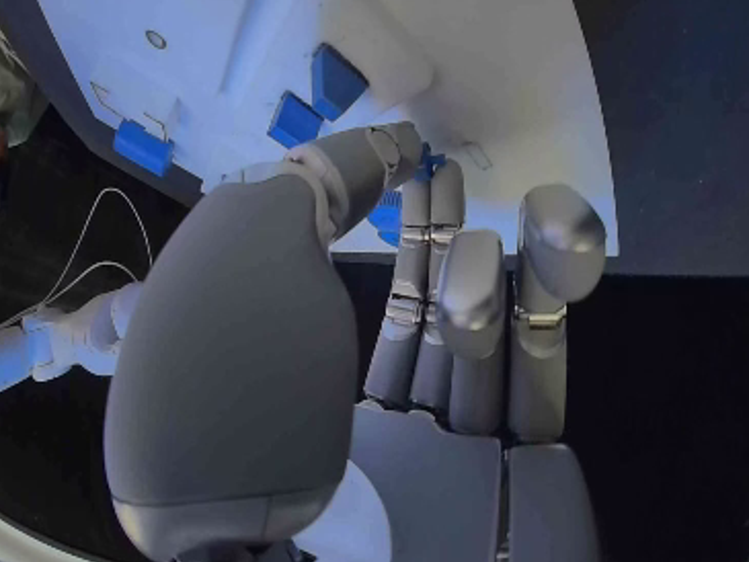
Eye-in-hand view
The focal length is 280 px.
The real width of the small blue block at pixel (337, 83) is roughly 0.018 metres.
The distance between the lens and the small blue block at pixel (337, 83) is 0.095 metres.
